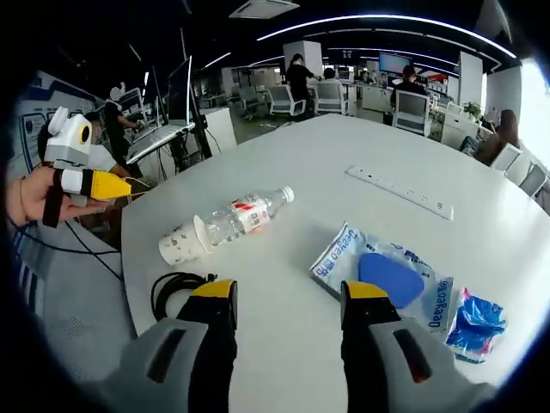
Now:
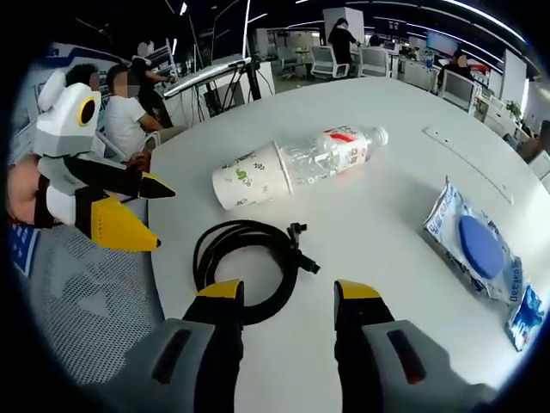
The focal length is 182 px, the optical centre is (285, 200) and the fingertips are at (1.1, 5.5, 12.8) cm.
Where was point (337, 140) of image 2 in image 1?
[239, 209]
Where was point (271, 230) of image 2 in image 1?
[198, 278]
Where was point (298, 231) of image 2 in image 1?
[212, 279]
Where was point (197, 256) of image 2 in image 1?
[153, 298]
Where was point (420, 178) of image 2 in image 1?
[325, 224]
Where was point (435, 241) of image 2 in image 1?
[323, 283]
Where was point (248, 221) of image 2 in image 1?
[183, 273]
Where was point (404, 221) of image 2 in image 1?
[299, 267]
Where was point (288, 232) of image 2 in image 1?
[207, 280]
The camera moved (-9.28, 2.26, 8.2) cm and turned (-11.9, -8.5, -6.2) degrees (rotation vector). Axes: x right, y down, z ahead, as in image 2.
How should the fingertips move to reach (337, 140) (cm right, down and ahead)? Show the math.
Match in image 1: (239, 209)
Lens distortion: too large to triangulate
Depth ~ 21.1 cm
Right of the camera ~ 6.5 cm
Down from the camera ~ -7.4 cm
From the fingertips = (right, down, depth) - fingertips = (6.5, -7.4, 21.1) - (1.1, 5.5, 12.8) = (5.4, -12.9, 8.3) cm
Between the fingers? no
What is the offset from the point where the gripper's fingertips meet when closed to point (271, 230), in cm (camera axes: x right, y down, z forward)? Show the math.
Match in image 1: (198, 278)
Lens distortion: too large to triangulate
Depth ~ 19.2 cm
Right of the camera = (x - centre x) * depth / focal length = (271 - 285) * 19.2 / 182 = -1.5 cm
Down from the camera = (y - centre y) * depth / focal length = (230 - 200) * 19.2 / 182 = 3.2 cm
From the fingertips = (right, down, depth) - fingertips = (-1.5, 3.2, 19.2) - (1.1, 5.5, 12.8) = (-2.6, -2.3, 6.4) cm
Between the fingers? no
